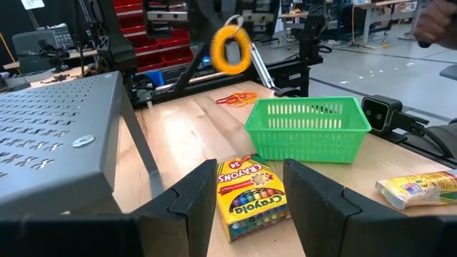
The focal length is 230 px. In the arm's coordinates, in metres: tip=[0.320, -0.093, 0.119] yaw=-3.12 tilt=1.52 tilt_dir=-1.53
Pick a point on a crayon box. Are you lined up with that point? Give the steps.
Crayon box: pixel (249, 196)
Spot straight below the gripper: below the picture
Error right in the picture ≈ -0.009 m
Error up in the picture ≈ 0.100 m
Picture right, in the arm's axes = (cos(yaw), sin(yaw)) = (cos(-3.12), sin(-3.12)) = (-1.000, -0.022)
Picture up, in the arm's axes = (-sin(yaw), cos(yaw)) = (0.022, -1.000)
Move = error right × picture right + error up × picture up = -0.009 × (-1.000, -0.022) + 0.100 × (0.022, -1.000) = (0.011, -0.100) m
Target = tip + move = (0.320, -0.093) + (0.011, -0.100) = (0.331, -0.193) m
Length of the move = √(0.011² + (-0.100)²) = 0.101 m
Lined up (within 0.02 m)? 0.101 ≥ 0.02, so no
